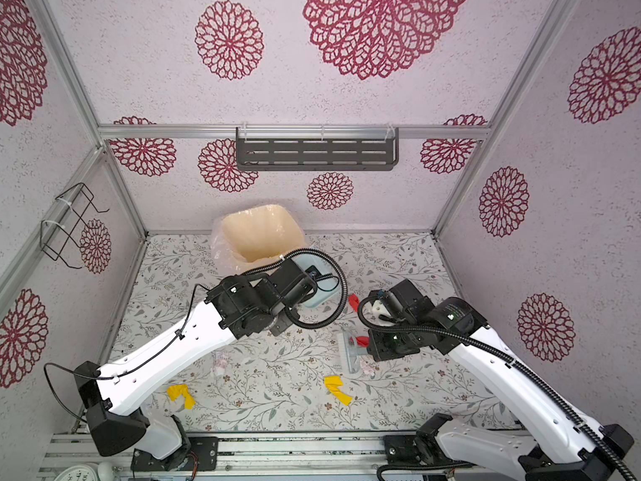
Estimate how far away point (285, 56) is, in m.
0.80
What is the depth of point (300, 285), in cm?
50.1
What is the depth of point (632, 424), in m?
0.60
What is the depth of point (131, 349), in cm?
93.1
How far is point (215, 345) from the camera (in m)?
0.45
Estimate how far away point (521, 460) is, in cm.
47.0
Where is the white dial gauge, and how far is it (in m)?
(79, 475), 0.694 m
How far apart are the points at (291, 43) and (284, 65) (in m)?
0.05
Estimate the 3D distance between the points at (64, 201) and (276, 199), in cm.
66.3
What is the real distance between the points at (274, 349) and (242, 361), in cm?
10.2
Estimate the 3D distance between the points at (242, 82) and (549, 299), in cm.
97.5
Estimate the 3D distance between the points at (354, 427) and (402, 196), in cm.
80.9
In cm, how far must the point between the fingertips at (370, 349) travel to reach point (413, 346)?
17.0
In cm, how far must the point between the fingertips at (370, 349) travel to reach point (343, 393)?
19.3
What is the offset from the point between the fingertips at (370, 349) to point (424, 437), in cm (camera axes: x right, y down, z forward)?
10.0, 17.5, -5.7
